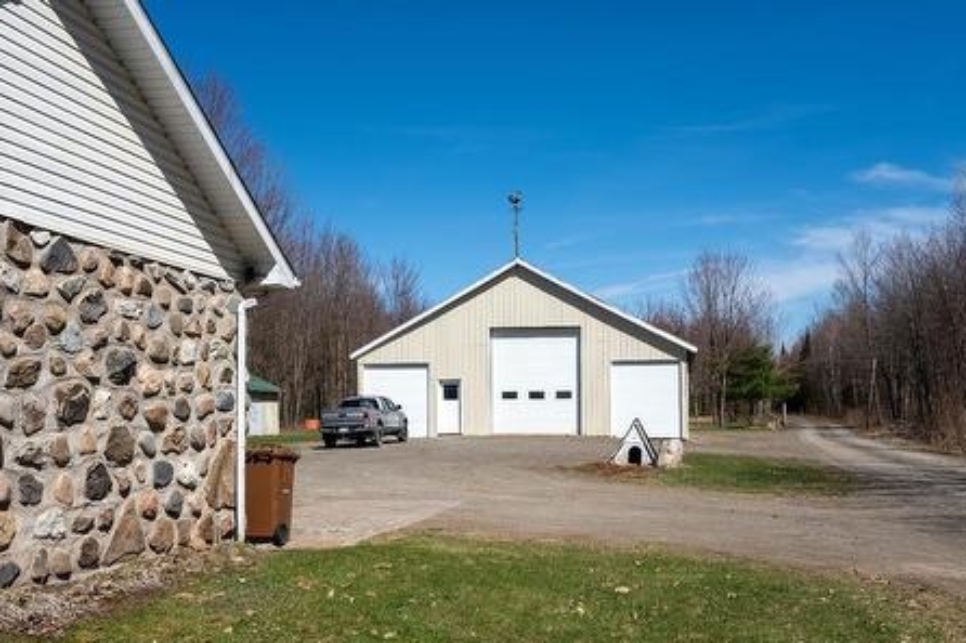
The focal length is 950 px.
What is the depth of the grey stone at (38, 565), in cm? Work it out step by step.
Endpoints: (39, 548), (39, 583)
True size ≈ 25.7 cm
Apparent size = 583 - 548 = 35 px
Depth = focal length * true size / apparent size = 950 * 25.7 / 35 = 697.6 cm
